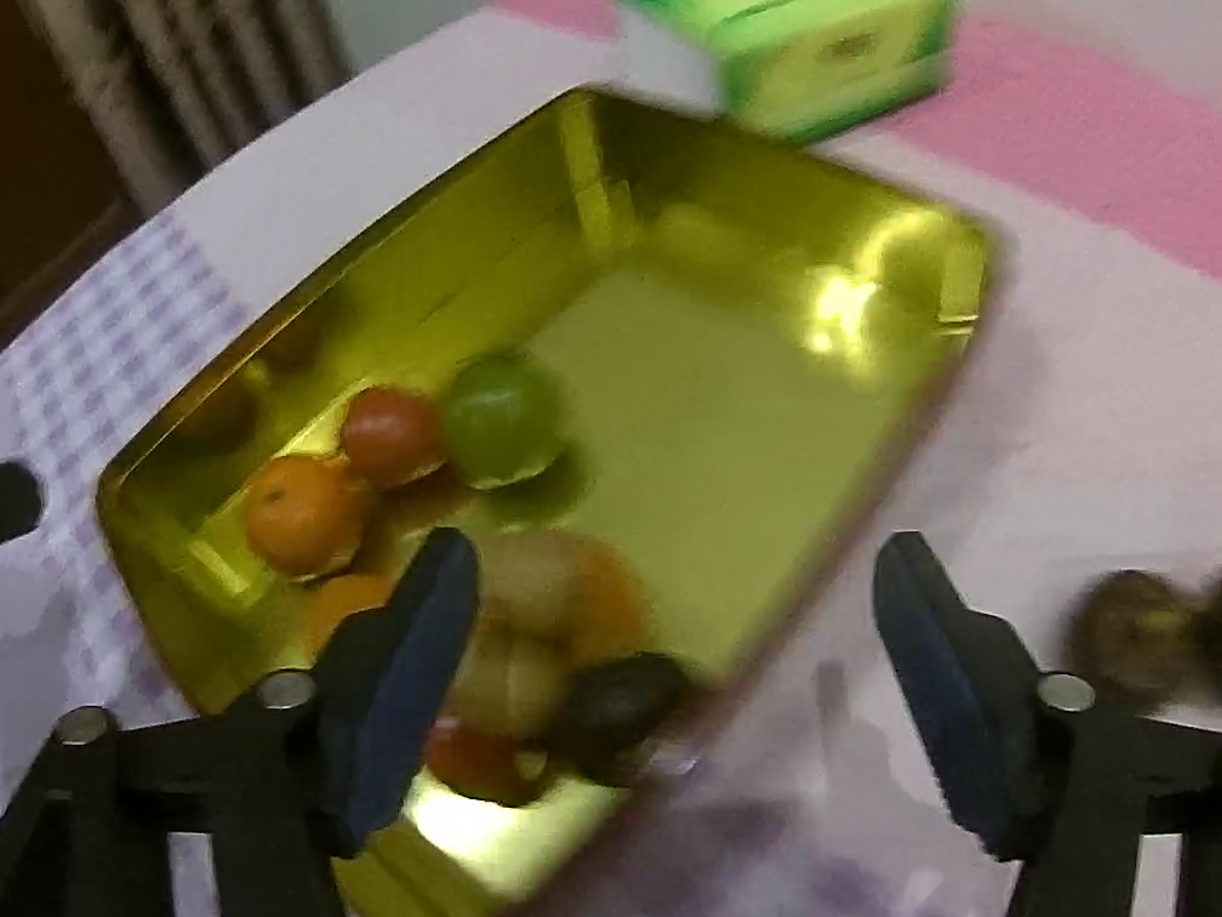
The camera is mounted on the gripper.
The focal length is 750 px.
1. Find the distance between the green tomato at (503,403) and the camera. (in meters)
I'd say 0.201 m.
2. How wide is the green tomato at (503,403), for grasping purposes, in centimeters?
My estimate is 3.6 cm.
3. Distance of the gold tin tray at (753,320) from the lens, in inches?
Maybe 9.9 in.
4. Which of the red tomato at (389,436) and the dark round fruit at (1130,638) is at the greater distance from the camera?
The farther one is the red tomato.
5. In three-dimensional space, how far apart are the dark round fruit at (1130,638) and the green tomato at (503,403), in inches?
Looks like 6.9 in.
